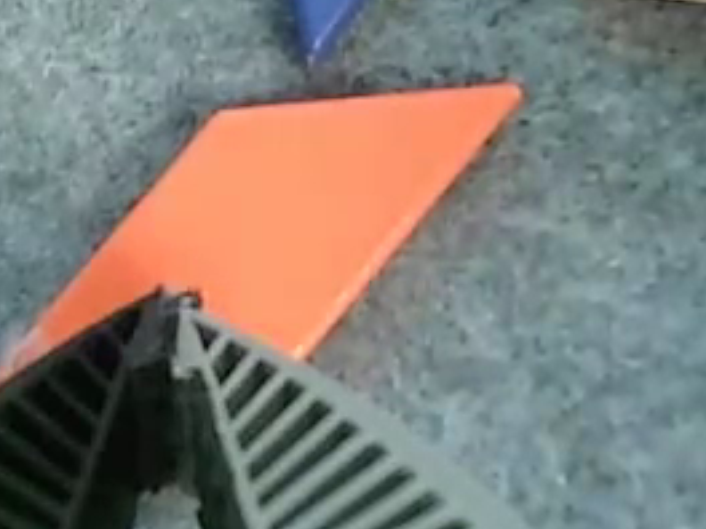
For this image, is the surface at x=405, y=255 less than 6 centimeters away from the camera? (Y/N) N
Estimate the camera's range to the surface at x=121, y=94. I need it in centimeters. approximately 14.2 centimeters
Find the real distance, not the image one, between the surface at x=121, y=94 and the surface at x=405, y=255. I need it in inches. approximately 1.5 inches
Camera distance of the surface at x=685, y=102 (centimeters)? approximately 14.2 centimeters
